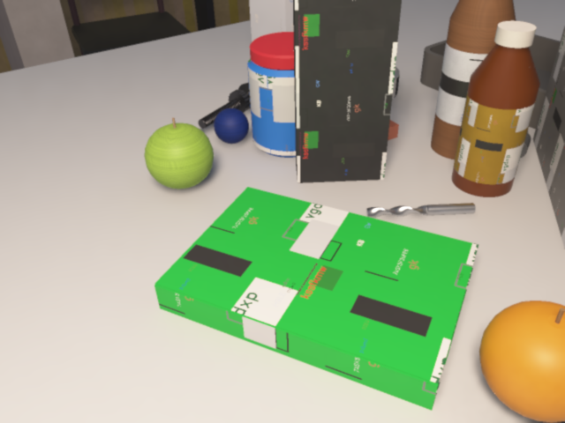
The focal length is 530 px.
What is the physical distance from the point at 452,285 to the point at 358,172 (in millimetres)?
184

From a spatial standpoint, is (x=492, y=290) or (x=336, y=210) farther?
(x=336, y=210)

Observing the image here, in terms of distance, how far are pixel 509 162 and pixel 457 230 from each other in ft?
0.275

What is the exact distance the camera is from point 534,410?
29.0 cm

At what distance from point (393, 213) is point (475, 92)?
12.7cm

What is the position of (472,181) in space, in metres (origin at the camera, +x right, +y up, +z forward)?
(0.180, 0.028, 0.500)

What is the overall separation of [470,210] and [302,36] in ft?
0.705

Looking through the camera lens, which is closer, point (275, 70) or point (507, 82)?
point (507, 82)

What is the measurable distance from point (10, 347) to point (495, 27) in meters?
0.478

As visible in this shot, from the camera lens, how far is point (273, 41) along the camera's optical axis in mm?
542

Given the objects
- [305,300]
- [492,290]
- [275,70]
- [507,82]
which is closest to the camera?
[305,300]

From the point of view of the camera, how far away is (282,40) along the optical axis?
54.6cm

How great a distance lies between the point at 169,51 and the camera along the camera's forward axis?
86.6 cm

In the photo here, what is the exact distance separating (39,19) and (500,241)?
166.5 centimetres

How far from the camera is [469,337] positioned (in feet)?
1.207

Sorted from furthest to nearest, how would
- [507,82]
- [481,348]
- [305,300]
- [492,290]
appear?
[507,82] > [492,290] > [305,300] > [481,348]

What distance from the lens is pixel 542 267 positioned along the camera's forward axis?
16.65 inches

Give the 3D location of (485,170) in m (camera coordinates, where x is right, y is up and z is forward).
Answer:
(0.188, 0.038, 0.487)

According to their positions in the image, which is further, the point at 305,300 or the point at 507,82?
the point at 507,82

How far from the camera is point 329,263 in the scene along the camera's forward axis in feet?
1.298

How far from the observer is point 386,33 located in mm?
446

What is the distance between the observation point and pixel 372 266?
392mm

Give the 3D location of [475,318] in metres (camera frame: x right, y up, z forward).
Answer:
(0.140, -0.078, 0.382)
